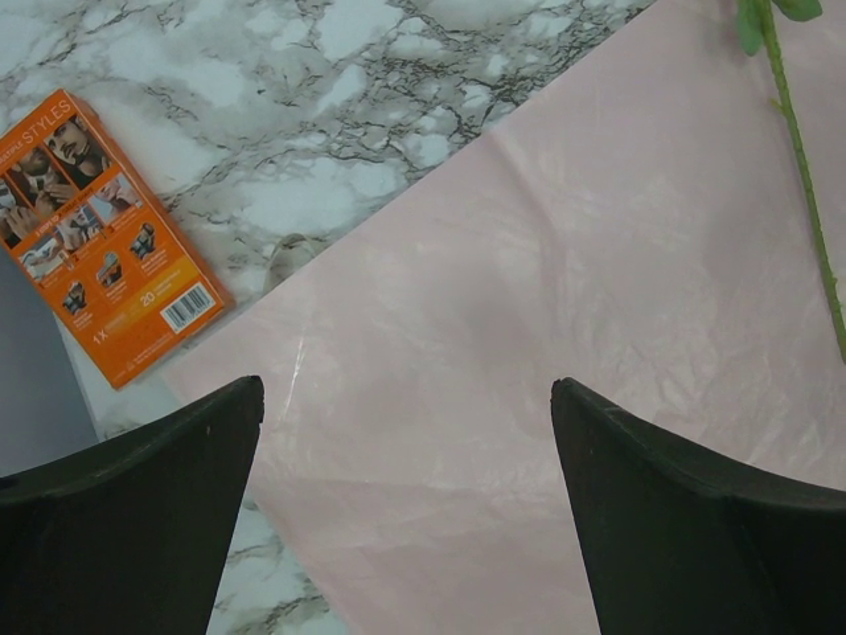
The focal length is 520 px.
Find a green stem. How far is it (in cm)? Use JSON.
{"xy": [768, 23], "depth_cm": 31.4}
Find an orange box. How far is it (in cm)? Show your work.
Pixel: (86, 230)
Edges: (32, 281), (151, 193)
Apparent size = sqrt((151 - 32)^2 + (281 - 193)^2) = 148 px
True size ≈ 10.2 cm
Depth = focal length * true size / apparent size = 520 * 10.2 / 148 = 35.8 cm
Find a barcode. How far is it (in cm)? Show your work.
Pixel: (194, 300)
Edges: (167, 324), (208, 292)
Apparent size = sqrt((208 - 167)^2 + (324 - 292)^2) = 52 px
True size ≈ 3.5 cm
Depth = focal length * true size / apparent size = 520 * 3.5 / 52 = 35.0 cm
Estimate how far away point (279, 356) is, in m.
0.343
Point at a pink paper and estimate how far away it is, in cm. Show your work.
Pixel: (615, 241)
Edges: (311, 574), (803, 206)
Apparent size = sqrt((803 - 311)^2 + (574 - 206)^2) = 614 px
True size ≈ 40.7 cm
Depth = focal length * true size / apparent size = 520 * 40.7 / 614 = 34.5 cm
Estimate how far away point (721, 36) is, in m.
0.333
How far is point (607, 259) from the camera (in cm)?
35.1
